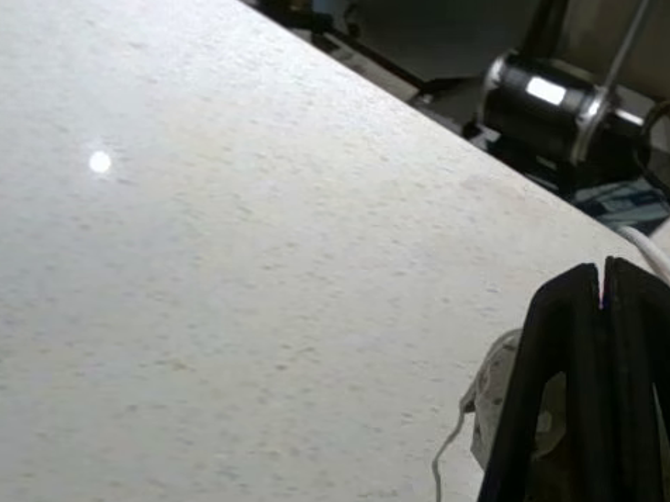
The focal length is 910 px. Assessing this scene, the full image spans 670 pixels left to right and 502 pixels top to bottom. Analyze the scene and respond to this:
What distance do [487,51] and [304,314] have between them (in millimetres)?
1533

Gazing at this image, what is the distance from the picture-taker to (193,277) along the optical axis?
1.592 feet

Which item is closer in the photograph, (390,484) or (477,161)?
(390,484)

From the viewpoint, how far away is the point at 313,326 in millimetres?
466

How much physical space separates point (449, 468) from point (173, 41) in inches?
14.53

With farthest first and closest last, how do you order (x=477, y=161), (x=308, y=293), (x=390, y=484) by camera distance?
(x=477, y=161), (x=308, y=293), (x=390, y=484)

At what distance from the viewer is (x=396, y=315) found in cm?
47.6

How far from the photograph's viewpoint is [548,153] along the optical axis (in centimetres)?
140.2

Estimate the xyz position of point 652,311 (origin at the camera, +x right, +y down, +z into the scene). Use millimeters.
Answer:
(39, 7, 108)

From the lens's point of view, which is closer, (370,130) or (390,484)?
(390,484)

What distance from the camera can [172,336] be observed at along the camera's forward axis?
455mm

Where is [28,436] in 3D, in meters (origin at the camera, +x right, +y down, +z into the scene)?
(-0.124, 0.079, 0.408)

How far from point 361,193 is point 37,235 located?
17.1cm

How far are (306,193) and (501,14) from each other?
1.404m

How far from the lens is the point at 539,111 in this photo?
137.5 centimetres

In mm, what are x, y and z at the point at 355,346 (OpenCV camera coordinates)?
(11, 48, 458)

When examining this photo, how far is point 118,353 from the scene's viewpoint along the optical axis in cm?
44.6

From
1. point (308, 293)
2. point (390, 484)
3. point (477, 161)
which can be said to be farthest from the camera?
point (477, 161)

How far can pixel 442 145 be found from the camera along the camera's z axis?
59.0 cm

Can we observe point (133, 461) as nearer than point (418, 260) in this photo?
Yes

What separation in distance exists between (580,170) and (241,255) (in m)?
1.042

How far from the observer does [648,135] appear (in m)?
1.544

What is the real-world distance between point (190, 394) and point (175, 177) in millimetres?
155
